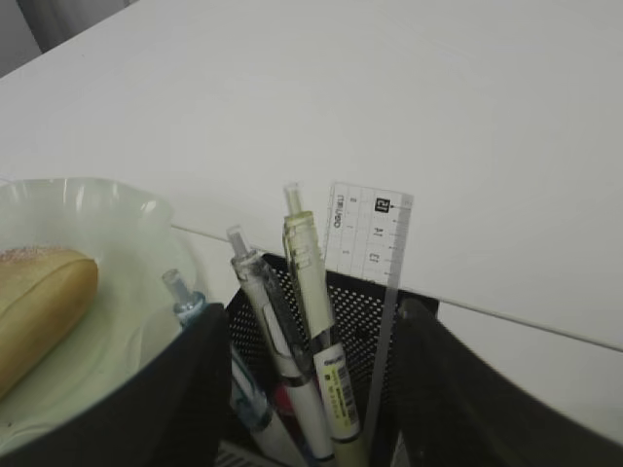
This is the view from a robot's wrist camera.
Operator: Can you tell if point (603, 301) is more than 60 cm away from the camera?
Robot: No.
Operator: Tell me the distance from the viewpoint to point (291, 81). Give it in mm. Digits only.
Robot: 549
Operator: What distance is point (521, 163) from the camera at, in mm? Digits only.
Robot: 398
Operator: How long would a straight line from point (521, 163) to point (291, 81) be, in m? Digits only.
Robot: 0.272
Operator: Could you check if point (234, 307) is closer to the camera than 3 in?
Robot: No.
